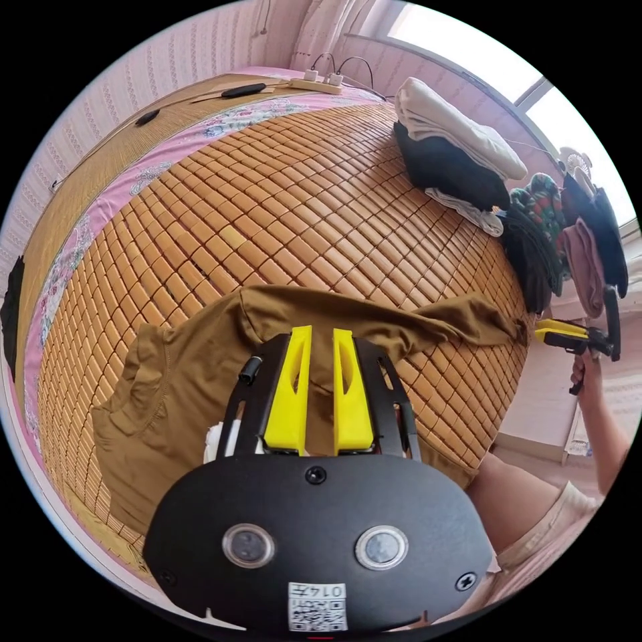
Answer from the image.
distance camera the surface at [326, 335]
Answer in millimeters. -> around 229 millimeters
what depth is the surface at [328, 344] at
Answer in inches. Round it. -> around 9 inches
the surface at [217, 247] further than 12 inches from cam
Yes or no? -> no
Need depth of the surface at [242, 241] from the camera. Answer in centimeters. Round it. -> around 23 centimeters
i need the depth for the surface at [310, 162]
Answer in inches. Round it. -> around 11 inches
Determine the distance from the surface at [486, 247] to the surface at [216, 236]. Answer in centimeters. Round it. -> around 56 centimeters
